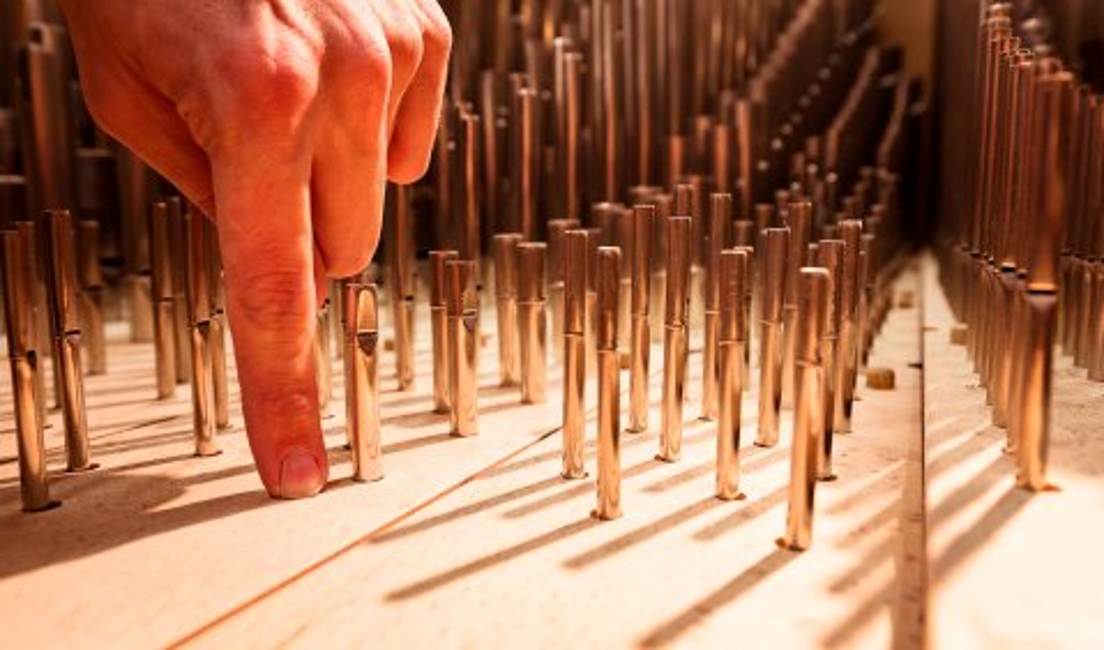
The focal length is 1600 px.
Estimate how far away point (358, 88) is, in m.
0.38
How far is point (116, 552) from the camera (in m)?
0.37
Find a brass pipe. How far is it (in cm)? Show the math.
Pixel: (807, 409)
Edges: (798, 549), (814, 268)
Size in the image = sqrt((814 - 798)^2 + (549 - 268)^2) = 281 px
True size ≈ 6.3 cm
Depth = focal length * true size / size in the image = 1600 * 6.3 / 281 = 35.9 cm
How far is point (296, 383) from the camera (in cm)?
37.9
